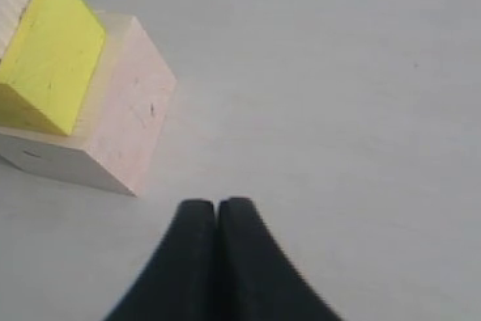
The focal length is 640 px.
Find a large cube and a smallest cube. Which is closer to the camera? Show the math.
Large cube: at (37, 87), depth ≈ 29.0 cm
Smallest cube: at (107, 152), depth ≈ 34.1 cm
Comparison: 29.0 < 34.1
Answer: large cube
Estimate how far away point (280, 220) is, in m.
0.359
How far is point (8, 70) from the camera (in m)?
0.273
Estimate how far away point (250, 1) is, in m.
0.433
